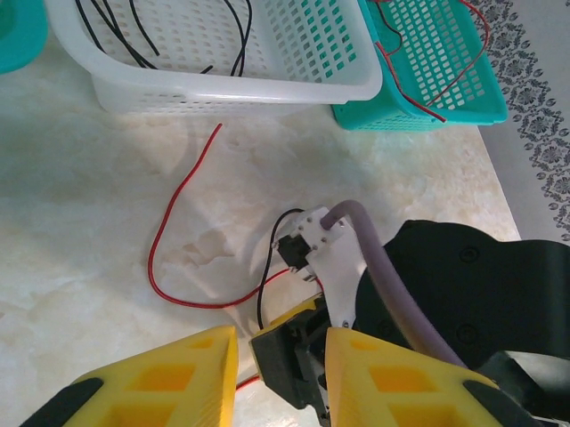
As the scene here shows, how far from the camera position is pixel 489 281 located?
0.112 meters

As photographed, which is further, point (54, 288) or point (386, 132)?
point (386, 132)

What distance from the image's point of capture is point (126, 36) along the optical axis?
0.304 m

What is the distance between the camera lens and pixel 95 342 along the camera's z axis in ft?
0.769

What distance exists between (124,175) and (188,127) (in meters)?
0.077

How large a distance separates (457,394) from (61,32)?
219 mm

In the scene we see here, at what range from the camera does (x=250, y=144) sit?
0.354 m

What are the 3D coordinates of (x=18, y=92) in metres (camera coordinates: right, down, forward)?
(-0.190, -0.090, 0.252)

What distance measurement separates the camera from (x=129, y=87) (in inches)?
7.56

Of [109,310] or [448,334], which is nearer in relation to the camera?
[448,334]

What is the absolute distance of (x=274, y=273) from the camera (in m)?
0.325

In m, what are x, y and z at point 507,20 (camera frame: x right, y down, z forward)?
(0.434, -0.374, 0.660)

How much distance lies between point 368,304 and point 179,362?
8.5 cm

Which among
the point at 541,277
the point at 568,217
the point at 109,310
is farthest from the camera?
the point at 568,217

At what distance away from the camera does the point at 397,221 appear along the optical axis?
44.7 centimetres

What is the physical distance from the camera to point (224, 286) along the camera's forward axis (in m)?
0.295

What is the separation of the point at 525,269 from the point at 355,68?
0.895 ft

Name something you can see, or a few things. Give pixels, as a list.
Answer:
- black cable [262, 285]
